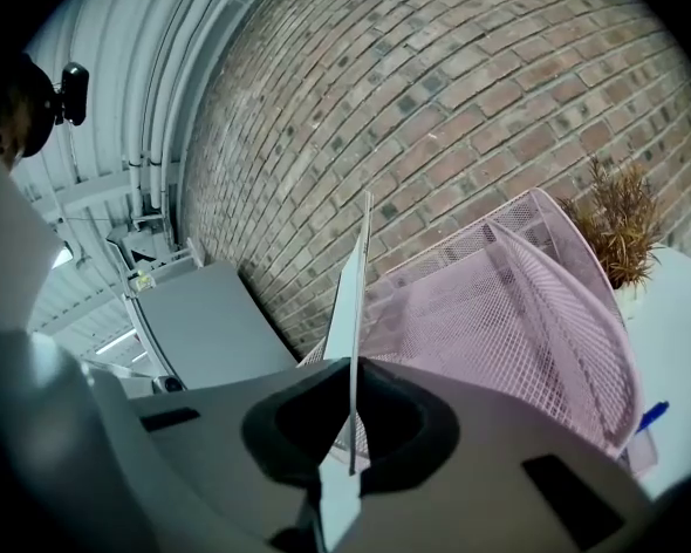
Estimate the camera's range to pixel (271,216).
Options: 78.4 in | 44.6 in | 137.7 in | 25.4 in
25.4 in
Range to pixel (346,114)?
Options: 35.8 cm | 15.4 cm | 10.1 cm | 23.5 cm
35.8 cm
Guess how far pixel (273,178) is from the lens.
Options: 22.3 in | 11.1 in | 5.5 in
22.3 in
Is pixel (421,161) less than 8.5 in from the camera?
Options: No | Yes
No
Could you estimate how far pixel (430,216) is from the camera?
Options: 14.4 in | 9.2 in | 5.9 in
14.4 in
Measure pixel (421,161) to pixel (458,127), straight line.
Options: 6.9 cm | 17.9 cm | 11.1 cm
11.1 cm
